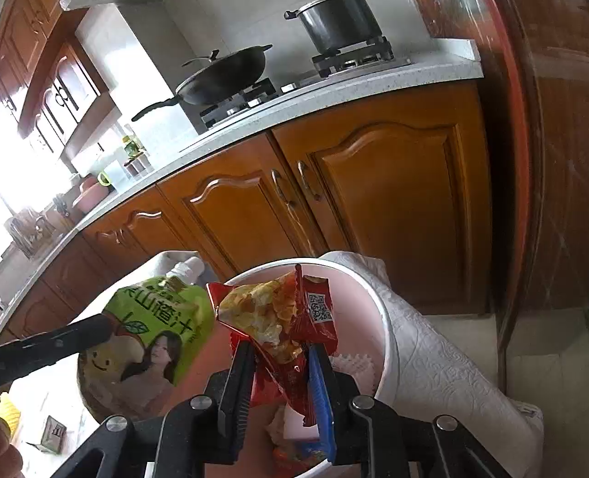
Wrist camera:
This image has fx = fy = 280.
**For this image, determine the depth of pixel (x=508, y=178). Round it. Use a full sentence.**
In this image, the depth of pixel (x=508, y=178) is roughly 19 inches.

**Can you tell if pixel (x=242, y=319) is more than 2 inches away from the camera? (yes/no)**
yes

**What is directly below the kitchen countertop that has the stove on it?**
Brown wooden cabinets

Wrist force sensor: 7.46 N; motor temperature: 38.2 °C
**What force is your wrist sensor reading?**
My wrist force sensor reads 7.46 N.

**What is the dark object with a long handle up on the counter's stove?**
A wok

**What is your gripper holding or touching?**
A crumpled, shiny wrapper

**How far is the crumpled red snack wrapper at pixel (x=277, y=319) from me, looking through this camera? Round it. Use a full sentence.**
In camera coordinates, the crumpled red snack wrapper at pixel (x=277, y=319) has a depth of 5 inches.

